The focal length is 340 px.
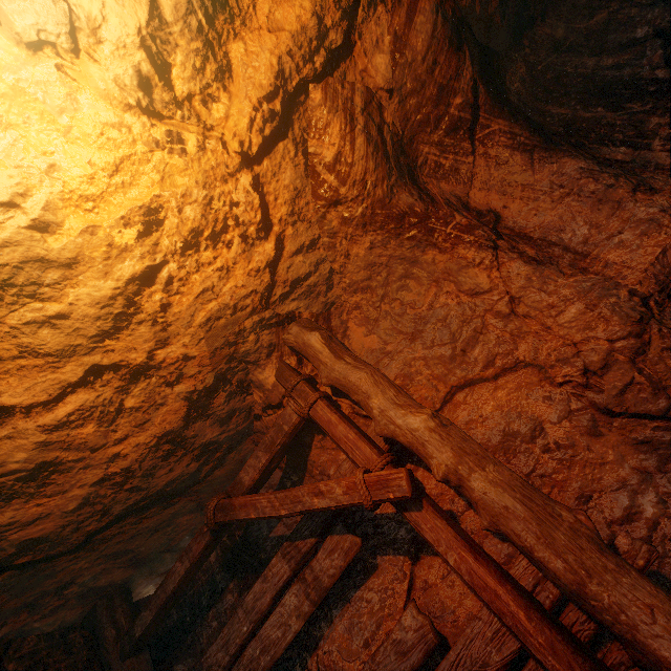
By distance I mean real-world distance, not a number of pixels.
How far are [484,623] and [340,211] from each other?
10.1 ft

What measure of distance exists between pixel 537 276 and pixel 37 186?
10.8 ft

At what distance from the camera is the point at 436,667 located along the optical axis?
2217mm

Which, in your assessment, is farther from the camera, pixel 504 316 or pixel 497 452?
pixel 504 316

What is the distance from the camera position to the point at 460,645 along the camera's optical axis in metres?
2.01

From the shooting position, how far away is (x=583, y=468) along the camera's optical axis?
2.44 meters

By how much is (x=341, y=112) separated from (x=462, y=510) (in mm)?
3259

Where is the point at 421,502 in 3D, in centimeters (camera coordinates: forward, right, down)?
(222, 57, 111)

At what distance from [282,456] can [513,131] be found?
362cm

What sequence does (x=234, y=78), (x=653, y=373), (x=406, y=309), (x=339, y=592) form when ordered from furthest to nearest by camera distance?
1. (x=406, y=309)
2. (x=339, y=592)
3. (x=653, y=373)
4. (x=234, y=78)

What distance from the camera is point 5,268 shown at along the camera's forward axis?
1780 mm

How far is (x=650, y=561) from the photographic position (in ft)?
5.73

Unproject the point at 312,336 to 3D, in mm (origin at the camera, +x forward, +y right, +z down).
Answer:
(3119, -210, 5)

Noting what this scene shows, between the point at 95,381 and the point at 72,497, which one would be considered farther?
the point at 72,497

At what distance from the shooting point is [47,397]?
7.38 ft

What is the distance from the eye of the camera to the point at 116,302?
7.21ft

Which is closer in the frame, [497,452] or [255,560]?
[497,452]

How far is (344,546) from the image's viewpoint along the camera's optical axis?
257cm

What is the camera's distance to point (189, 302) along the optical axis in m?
2.49

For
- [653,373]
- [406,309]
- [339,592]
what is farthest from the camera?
[406,309]

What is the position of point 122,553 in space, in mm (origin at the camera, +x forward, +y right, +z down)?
(3365, -2140, 2182)

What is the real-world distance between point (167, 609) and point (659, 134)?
6.16 metres

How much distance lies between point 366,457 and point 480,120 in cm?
305
